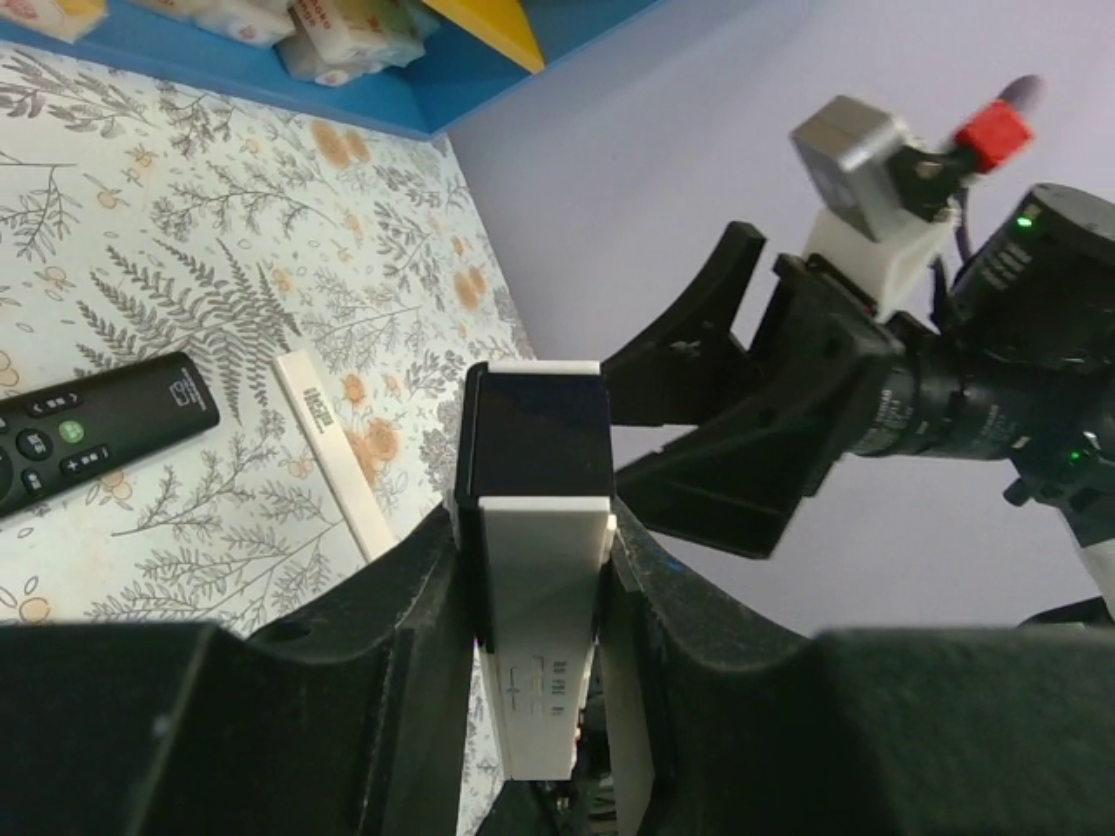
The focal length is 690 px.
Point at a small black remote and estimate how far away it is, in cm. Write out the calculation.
Location: (91, 436)
Edge pixels: (74, 381), (112, 469)
Span in pixels = sqrt((112 - 74)^2 + (469 - 381)^2) = 96 px
True span ≈ 3.8 cm
Distance = focal length * true span / span in pixels = 690 * 3.8 / 96 = 27.3 cm
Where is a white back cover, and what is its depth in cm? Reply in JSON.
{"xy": [331, 450], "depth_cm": 40.3}
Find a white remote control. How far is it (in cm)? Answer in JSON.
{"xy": [539, 610], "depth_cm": 12.1}
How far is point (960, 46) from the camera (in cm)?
61.5
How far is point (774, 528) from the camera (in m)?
0.268
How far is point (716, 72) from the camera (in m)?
0.683
